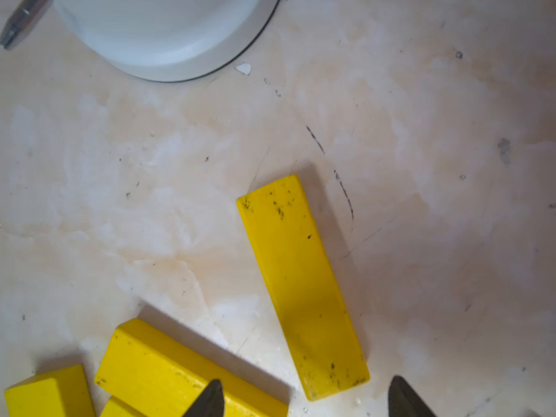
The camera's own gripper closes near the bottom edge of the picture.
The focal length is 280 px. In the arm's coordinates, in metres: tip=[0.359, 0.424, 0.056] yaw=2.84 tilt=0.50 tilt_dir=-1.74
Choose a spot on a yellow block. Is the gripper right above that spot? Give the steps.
Yellow block: pixel (152, 373)
Where the gripper would land: (305, 367)
Gap right in the picture: about -0.071 m
Gap up in the picture: about -0.006 m
Picture right, in the arm's axes = (cos(yaw), sin(yaw)) = (cos(2.84), sin(2.84)) = (-0.955, 0.297)
Picture up, in the arm's axes = (-sin(yaw), cos(yaw)) = (-0.297, -0.955)
Move = gap right * picture right + gap up * picture up = -0.071 * (-0.955, 0.297) + (-0.006) * (-0.297, -0.955) = (0.070, -0.015) m
Goal = tip + move = (0.359, 0.424) + (0.070, -0.015) = (0.429, 0.409) m
Distance to move = sqrt(0.070^2 + (-0.015)^2) = 0.072 m
Lined up (within 0.02 m)? 0.072 >= 0.02, so no
